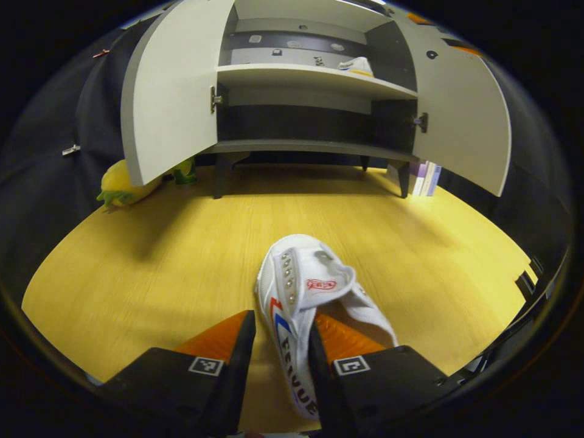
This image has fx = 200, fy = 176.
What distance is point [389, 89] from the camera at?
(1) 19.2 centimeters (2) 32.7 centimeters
(2)
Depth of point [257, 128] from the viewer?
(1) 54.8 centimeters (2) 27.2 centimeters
(1)
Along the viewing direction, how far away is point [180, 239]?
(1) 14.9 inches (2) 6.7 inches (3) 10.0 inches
(3)
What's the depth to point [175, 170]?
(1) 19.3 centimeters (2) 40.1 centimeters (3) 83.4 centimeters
(2)
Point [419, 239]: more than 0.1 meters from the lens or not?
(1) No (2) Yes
(2)
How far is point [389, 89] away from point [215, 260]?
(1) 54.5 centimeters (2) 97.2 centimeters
(1)
